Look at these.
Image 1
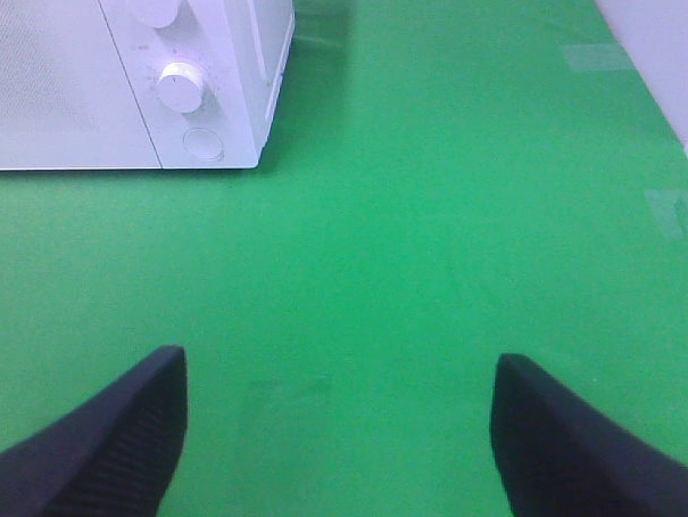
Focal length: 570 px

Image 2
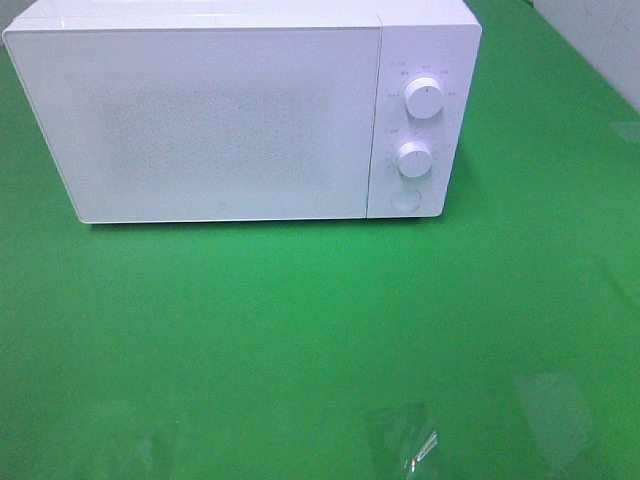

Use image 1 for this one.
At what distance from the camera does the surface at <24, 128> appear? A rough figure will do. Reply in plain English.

I'd say 20 inches.

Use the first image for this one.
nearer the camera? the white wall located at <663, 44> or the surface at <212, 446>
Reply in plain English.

The closer one is the surface at <212, 446>.

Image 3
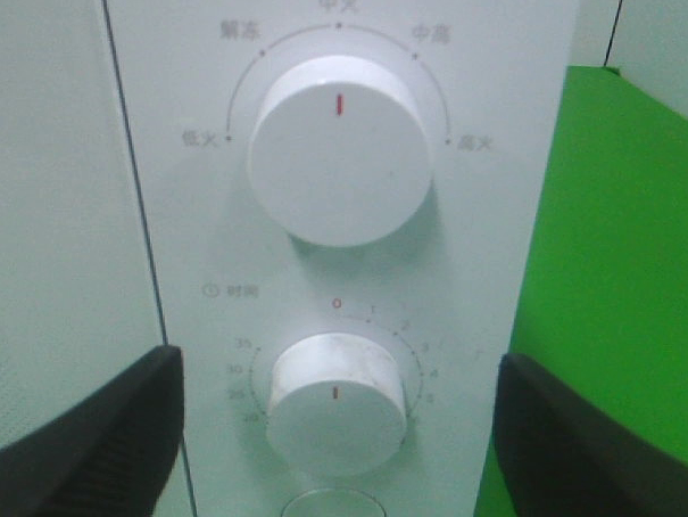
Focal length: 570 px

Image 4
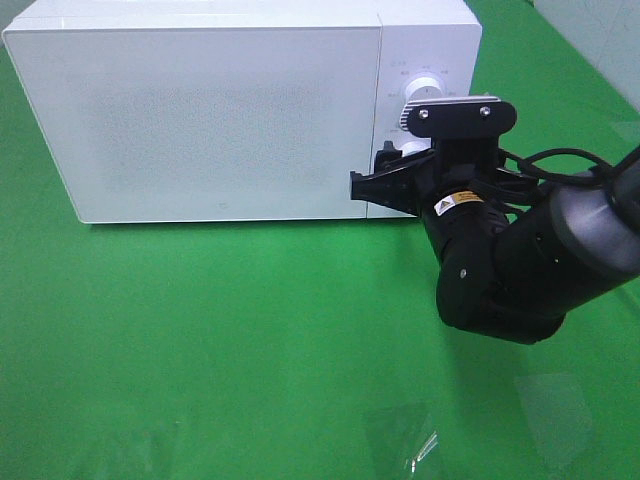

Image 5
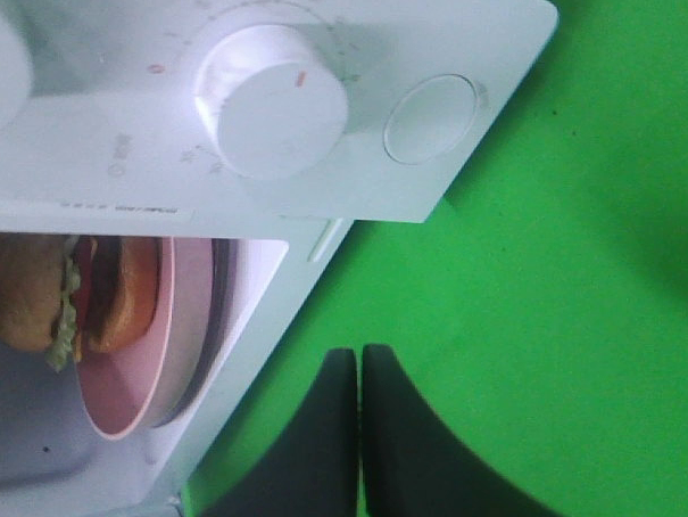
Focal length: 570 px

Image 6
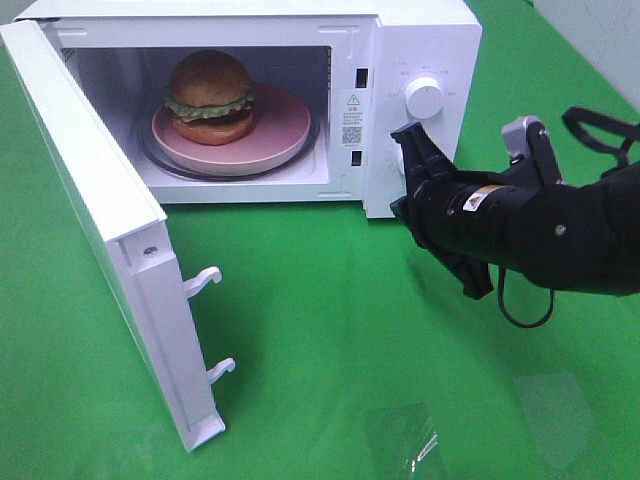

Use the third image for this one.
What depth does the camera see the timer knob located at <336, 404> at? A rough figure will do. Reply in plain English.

Looks like 6 inches.

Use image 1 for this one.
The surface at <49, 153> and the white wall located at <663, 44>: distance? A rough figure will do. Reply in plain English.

It's about 24 inches.

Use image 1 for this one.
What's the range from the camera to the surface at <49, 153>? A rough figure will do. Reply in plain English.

It's about 20 inches away.

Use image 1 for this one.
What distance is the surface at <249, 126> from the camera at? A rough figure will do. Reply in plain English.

The depth is 19 inches.

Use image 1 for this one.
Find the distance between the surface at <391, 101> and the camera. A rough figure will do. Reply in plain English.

Its depth is about 24 inches.

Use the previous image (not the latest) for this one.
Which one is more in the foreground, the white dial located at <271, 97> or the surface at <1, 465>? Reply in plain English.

Pretty sure it's the white dial located at <271, 97>.

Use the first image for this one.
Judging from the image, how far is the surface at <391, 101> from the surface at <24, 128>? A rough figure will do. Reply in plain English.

Straight line: 14 inches.

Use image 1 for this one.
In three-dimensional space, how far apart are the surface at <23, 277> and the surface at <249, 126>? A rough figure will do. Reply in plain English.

They're about 9 inches apart.

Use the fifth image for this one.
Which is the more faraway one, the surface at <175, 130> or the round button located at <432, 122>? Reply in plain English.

The round button located at <432, 122> is farther.

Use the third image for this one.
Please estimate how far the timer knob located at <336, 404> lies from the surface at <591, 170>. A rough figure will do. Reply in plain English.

About 19 inches.

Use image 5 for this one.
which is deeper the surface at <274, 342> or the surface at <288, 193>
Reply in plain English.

The surface at <274, 342>, it's more distant.

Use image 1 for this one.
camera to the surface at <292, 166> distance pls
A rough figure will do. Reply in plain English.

Maybe 21 inches.

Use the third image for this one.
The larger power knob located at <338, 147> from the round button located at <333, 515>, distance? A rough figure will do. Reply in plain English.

roughly 5 inches

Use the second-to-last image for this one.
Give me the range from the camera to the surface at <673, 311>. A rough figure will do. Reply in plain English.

Around 6 inches.

